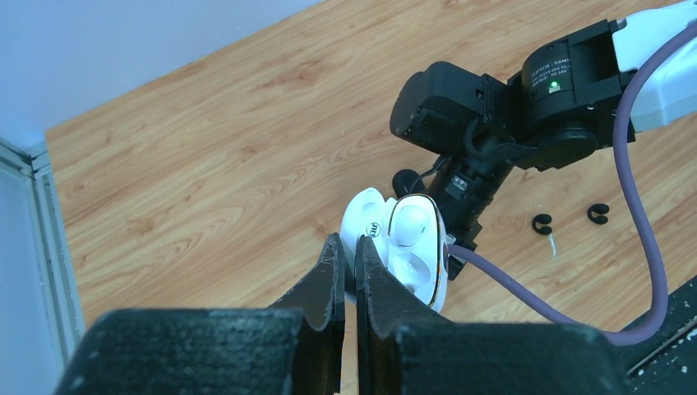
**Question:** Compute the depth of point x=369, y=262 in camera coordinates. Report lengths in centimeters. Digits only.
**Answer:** 10.9

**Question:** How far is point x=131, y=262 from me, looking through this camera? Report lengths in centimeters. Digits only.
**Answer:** 48.1

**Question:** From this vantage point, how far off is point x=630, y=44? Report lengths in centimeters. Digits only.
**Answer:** 22.8

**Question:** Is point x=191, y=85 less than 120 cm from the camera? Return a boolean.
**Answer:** True

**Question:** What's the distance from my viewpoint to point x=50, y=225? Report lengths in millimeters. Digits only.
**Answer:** 544

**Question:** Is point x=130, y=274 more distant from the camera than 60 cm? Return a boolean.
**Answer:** False

